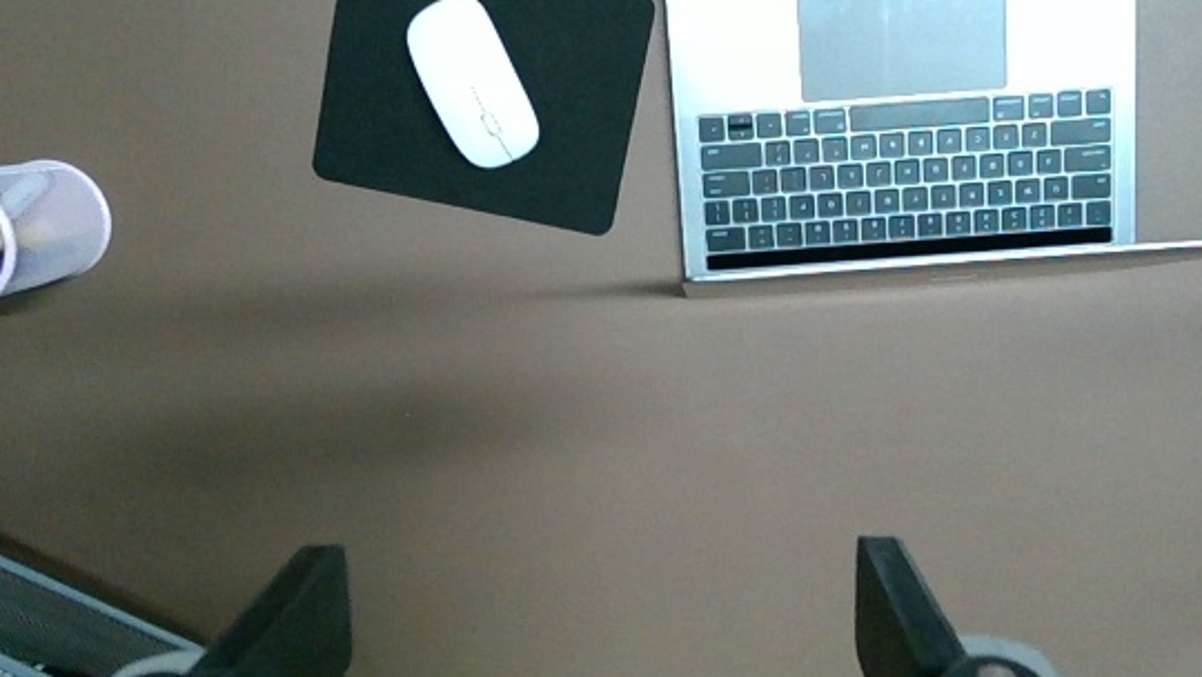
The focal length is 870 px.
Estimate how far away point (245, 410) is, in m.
0.61
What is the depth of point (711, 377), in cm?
59.9
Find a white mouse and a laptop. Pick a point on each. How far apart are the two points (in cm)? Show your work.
White mouse: at (464, 67), depth ≈ 54.8 cm
Laptop: at (904, 114), depth ≈ 56.4 cm
Difference across the image ≈ 28.6 cm
Depth difference = 56.4 - 54.8 = 1.6 cm
Total distance = sqrt(difference across the image^2 + depth difference^2) = sqrt(28.6^2 + 1.6^2) = 28.6 cm
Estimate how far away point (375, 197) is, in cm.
58.5
